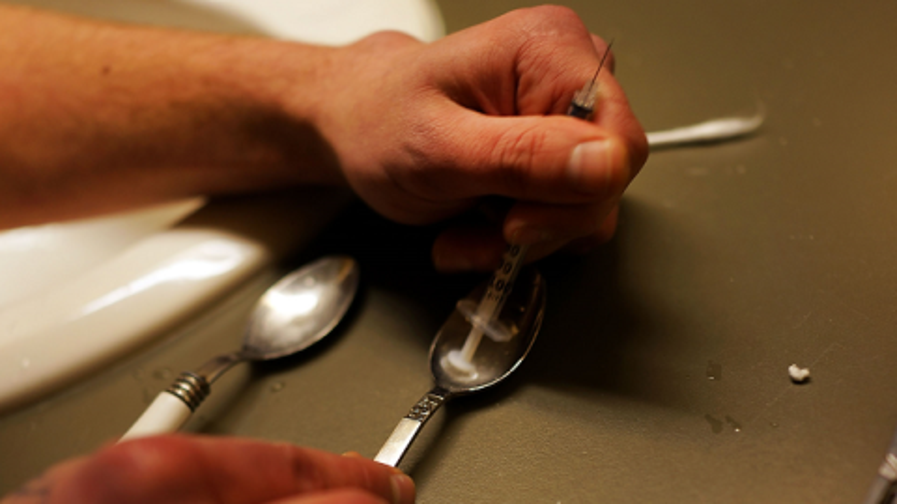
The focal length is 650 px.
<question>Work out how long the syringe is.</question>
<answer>around 4.9 in</answer>
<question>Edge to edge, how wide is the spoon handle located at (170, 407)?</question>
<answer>around 0.5 in</answer>
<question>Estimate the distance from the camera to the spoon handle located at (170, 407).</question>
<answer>around 8.3 in</answer>
